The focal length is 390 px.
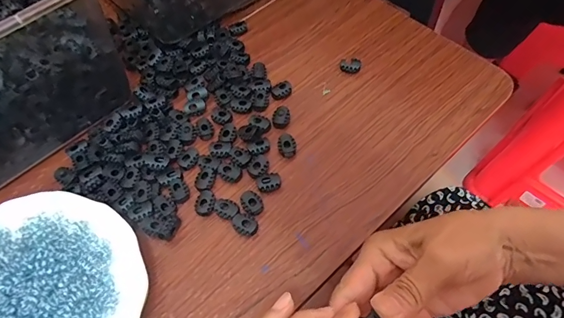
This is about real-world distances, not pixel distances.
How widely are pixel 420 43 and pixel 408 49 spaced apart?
0.016m

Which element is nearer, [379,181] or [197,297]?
[197,297]

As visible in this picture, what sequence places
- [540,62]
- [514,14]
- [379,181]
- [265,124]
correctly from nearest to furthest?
1. [379,181]
2. [265,124]
3. [514,14]
4. [540,62]

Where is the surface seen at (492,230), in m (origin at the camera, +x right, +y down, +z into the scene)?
(0.137, 0.047, 0.253)

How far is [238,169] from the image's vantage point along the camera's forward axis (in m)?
0.362

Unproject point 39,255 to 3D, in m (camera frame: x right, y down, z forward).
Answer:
(-0.191, 0.076, 0.305)

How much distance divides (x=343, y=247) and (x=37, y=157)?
0.307 metres

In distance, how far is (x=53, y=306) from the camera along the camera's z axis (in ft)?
0.937

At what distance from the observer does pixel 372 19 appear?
461 millimetres

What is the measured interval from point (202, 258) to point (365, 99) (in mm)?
223

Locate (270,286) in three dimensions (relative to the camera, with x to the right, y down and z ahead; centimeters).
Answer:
(-0.9, 10.4, 31.7)

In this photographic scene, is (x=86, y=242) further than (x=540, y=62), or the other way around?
(x=540, y=62)

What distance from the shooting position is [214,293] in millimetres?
318

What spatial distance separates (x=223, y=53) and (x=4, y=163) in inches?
9.37

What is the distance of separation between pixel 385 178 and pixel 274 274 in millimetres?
130

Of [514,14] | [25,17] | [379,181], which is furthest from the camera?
[514,14]

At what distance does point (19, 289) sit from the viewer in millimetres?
286

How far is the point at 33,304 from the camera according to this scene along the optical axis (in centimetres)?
28.3

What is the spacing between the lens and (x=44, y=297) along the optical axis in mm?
286

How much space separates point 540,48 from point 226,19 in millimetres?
807

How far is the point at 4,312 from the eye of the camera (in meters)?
0.275

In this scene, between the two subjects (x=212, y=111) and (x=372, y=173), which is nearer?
(x=372, y=173)

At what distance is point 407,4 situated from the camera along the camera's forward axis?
1.745 feet
